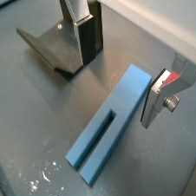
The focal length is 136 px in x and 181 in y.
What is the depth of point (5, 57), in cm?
26.9
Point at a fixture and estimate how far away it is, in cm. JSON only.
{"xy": [54, 48], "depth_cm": 26.4}
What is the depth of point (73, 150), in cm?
16.7
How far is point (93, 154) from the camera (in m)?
0.165
